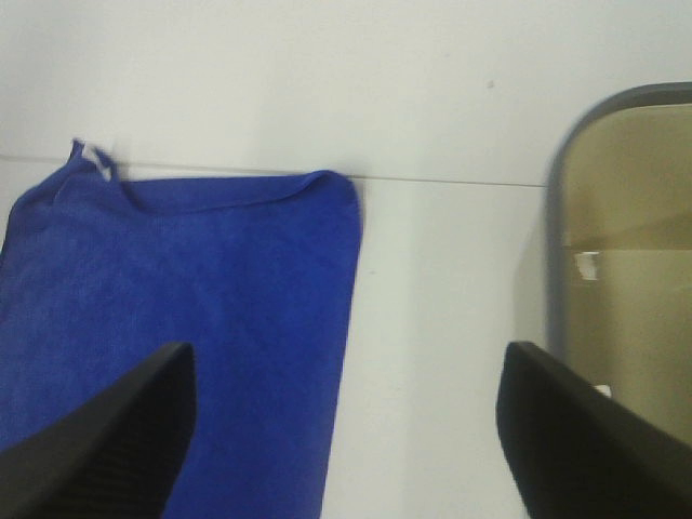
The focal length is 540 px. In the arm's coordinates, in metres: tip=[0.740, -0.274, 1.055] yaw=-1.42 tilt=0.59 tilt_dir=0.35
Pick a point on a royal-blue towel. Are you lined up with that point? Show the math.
Royal-blue towel: pixel (236, 267)
Where the gripper would land: (390, 364)
Gap right in the image ≈ -0.132 m
Gap up in the image ≈ 0.082 m
Image right, in the arm's axes = (cos(yaw), sin(yaw)) = (cos(-1.42), sin(-1.42)) = (0.150, -0.989)
Image up, in the arm's axes = (-sin(yaw), cos(yaw)) = (0.989, 0.150)
Move = gap right * image right + gap up * image up = -0.132 * (0.150, -0.989) + 0.082 * (0.989, 0.150) = (0.061, 0.143) m
Goal = tip + move = (0.740, -0.274) + (0.061, 0.143) = (0.801, -0.131) m
Distance to move = sqrt(0.061^2 + 0.143^2) = 0.155 m
Lined up (within 0.02 m)? 0.155 >= 0.02, so no
